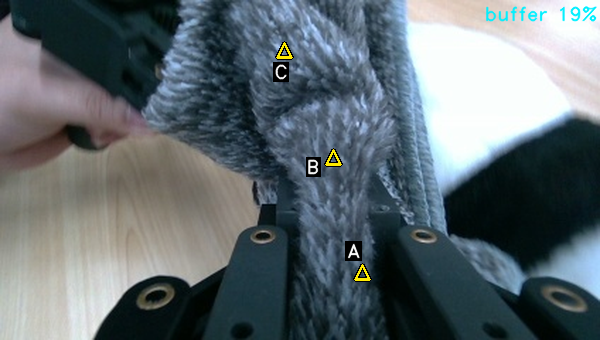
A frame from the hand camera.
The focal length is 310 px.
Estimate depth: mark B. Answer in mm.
77 mm
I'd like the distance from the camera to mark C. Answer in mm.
77 mm
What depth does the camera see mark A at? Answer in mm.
70 mm
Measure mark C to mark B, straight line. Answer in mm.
30 mm
